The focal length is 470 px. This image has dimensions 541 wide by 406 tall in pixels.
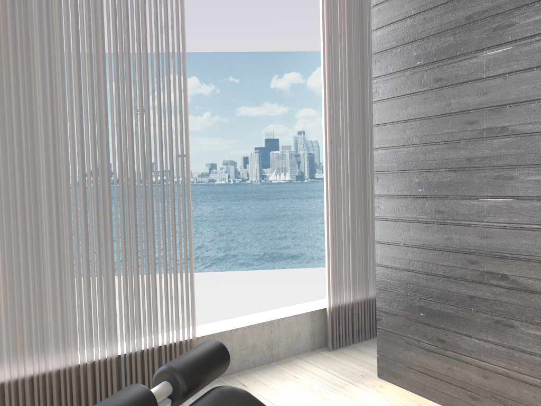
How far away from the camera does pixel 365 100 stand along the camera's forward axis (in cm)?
314

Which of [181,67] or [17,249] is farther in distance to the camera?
[181,67]

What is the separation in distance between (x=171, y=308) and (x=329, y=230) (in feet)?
3.79

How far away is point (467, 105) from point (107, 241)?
69.2 inches

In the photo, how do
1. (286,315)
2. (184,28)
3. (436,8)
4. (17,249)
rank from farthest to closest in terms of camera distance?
1. (286,315)
2. (184,28)
3. (436,8)
4. (17,249)

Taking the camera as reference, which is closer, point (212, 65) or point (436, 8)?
point (436, 8)

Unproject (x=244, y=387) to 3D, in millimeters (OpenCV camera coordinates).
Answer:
(-141, 993, 2527)

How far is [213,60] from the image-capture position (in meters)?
31.1

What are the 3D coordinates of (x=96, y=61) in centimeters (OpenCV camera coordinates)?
(-80, -66, 217)

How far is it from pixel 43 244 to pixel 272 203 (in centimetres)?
2979

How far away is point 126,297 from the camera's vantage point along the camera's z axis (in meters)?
2.27

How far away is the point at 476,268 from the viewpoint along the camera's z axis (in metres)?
2.08

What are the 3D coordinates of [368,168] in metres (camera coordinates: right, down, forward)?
(0.66, -0.23, 3.17)

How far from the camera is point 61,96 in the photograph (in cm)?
208

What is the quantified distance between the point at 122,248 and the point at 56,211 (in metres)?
0.35

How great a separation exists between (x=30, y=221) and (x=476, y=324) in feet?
6.64

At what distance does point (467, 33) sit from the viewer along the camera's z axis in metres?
2.06

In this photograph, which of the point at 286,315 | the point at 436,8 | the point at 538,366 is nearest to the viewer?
the point at 538,366

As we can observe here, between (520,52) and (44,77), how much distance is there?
6.60 feet

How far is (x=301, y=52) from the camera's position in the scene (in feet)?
103

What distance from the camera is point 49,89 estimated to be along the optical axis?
81.2 inches

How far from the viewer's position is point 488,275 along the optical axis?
2.03m

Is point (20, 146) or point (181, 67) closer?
point (20, 146)
